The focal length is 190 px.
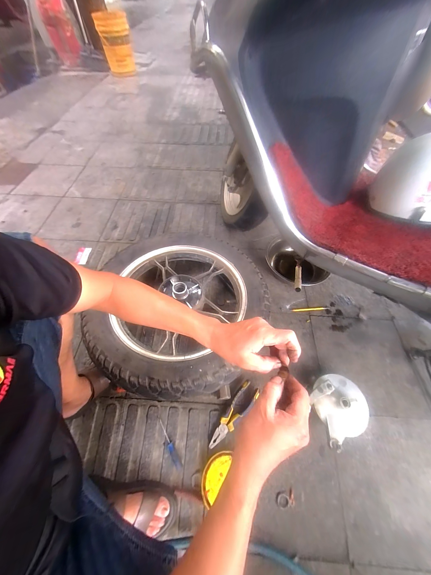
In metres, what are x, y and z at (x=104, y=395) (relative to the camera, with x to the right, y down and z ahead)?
(-0.328, 0.318, 0.569)

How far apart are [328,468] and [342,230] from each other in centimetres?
61.7

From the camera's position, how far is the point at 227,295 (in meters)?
0.74

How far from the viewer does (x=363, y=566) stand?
450 millimetres

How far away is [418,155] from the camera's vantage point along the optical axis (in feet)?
1.42

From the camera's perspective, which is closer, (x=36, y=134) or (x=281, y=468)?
(x=281, y=468)

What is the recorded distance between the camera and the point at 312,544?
463 mm

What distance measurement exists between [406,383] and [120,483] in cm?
86.6

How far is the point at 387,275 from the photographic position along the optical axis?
16.68 inches

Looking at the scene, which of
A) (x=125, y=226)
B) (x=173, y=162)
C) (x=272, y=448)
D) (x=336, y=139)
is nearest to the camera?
(x=272, y=448)

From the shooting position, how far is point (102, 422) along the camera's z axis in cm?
54.7

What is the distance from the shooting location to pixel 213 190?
1045mm

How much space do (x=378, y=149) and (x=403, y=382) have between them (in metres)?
1.05

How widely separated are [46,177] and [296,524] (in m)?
1.81

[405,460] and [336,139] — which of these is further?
[405,460]

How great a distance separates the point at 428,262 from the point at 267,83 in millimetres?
525

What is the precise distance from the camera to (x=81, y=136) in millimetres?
1279

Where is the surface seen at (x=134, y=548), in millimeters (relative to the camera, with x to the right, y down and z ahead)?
(-109, 352, 260)

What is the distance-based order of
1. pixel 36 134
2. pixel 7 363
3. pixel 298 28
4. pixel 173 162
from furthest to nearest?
pixel 36 134 → pixel 173 162 → pixel 298 28 → pixel 7 363

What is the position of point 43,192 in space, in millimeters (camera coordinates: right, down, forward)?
(-914, -503, 1025)

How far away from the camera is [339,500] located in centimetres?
49.8

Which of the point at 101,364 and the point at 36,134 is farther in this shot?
the point at 36,134

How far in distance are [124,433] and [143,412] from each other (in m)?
0.07
